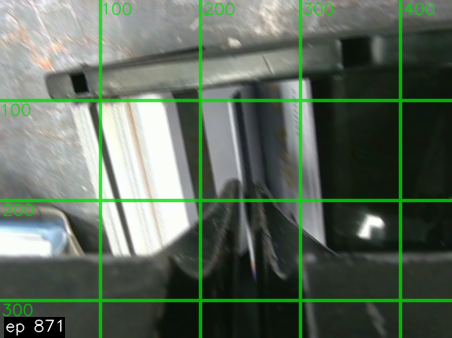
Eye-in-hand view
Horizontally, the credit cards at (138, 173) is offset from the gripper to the left.
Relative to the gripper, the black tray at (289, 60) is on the right.
